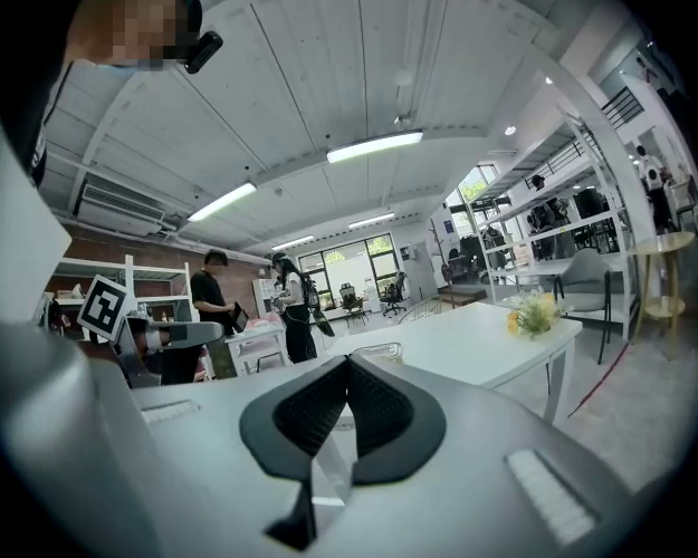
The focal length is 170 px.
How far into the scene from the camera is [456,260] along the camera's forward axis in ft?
15.66

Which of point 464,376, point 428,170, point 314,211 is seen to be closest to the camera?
point 464,376

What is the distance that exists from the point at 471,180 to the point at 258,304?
8.94m

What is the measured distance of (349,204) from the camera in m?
3.77

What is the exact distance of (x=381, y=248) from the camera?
15.734 ft

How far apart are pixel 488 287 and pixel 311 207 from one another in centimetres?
442.4

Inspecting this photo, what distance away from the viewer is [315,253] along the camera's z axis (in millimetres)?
5056

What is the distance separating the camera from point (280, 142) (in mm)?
1641

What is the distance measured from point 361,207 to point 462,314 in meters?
3.67

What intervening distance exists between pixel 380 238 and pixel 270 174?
11.314 feet

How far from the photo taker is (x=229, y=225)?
3.13 meters

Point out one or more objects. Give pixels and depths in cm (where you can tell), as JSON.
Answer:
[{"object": "table", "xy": [486, 334], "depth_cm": 47.3}, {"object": "container", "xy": [376, 353]}]

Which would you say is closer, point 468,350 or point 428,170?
point 468,350

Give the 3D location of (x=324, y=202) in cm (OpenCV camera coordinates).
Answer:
(-52.7, -164.3, 340.9)

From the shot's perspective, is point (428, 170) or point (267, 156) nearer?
point (267, 156)

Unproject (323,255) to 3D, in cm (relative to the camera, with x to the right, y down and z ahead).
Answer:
(-77.0, -71.9, 497.7)

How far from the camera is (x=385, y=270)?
4758mm

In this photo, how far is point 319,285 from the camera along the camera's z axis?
4953 mm
